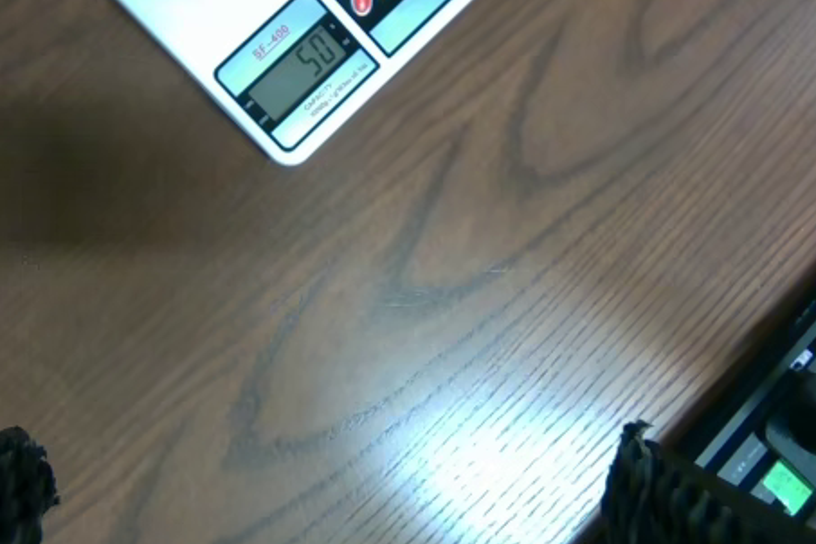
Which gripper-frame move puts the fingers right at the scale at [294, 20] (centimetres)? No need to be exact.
left 2 cm; up 5 cm; forward 25 cm
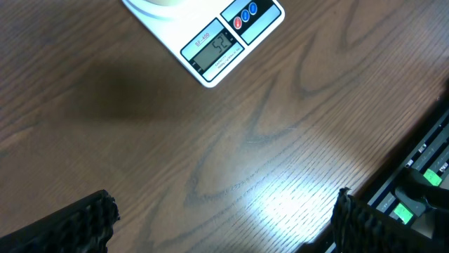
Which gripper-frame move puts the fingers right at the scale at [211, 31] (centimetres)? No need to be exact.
left 2 cm; up 5 cm; forward 25 cm
